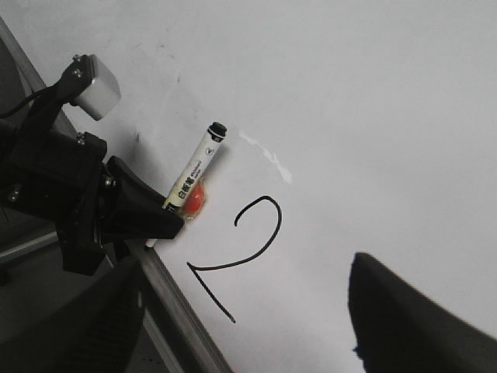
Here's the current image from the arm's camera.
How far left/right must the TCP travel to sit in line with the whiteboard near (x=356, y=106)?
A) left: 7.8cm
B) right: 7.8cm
B) right: 7.8cm
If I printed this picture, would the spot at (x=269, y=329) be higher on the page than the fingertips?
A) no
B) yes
A) no
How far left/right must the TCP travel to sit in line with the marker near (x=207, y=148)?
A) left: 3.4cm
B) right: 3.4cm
A) left: 3.4cm
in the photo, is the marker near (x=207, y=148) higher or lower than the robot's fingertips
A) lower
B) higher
B) higher
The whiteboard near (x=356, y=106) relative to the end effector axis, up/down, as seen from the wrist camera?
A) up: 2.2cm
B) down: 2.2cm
A) up: 2.2cm
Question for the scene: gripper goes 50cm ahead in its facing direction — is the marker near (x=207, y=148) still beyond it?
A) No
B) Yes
A) No
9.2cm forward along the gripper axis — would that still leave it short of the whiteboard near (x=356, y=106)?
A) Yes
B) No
A) Yes
